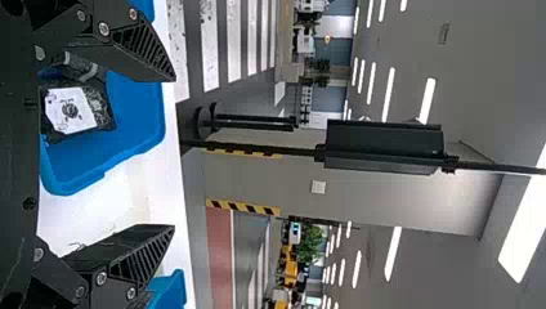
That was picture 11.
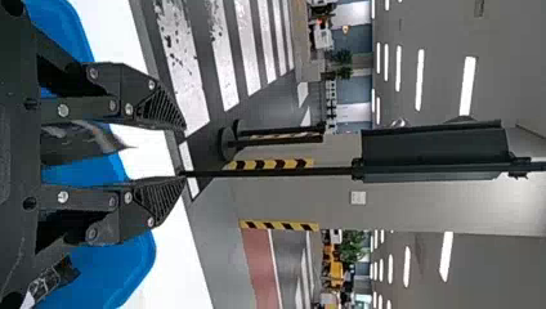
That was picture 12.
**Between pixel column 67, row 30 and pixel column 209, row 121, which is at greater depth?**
Pixel column 209, row 121, by depth.

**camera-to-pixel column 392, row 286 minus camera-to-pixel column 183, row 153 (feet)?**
I'd say 22.2 ft.

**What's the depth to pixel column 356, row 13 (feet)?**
Around 40.1 ft.

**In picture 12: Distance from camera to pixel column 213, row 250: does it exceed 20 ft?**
no

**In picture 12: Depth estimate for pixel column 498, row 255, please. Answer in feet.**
Close to 10.0 ft.

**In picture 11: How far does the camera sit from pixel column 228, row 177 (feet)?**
Depth: 9.2 ft.

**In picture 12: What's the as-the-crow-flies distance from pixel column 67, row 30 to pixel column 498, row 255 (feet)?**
They're about 13.3 ft apart.

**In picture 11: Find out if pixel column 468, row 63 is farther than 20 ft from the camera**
no

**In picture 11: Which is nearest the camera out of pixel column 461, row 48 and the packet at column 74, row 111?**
That would be the packet at column 74, row 111.

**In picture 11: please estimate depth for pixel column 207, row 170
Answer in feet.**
It's about 9.2 ft away.

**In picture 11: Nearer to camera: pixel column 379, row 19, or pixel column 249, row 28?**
The closer one is pixel column 249, row 28.

